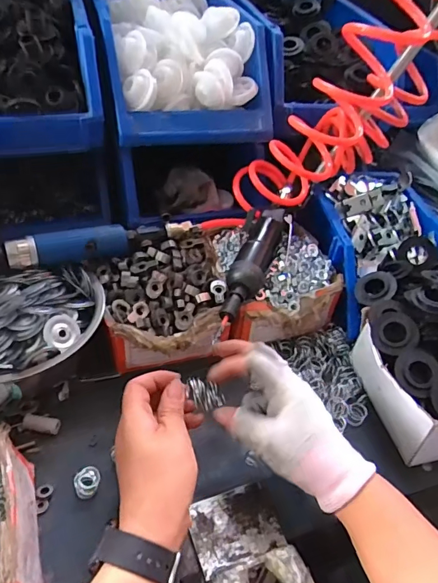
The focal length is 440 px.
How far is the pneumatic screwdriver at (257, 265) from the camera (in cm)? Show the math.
Edge pixels: (279, 208), (223, 319)
Actual size across the line of sight ~ 14.2 cm
Size in pixels = sqrt((279 - 223)**2 + (319 - 208)**2) = 124 px
Depth = focal length * actual size / size in pixels = 440 * 14.2 / 124 = 50.4 cm
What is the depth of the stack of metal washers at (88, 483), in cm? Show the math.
Edge pixels: (87, 466), (87, 500)
Actual size across the line of sight ~ 3.0 cm
Size in pixels = 500 - 466 = 34 px
Depth = focal length * actual size / size in pixels = 440 * 3.0 / 34 = 38.8 cm
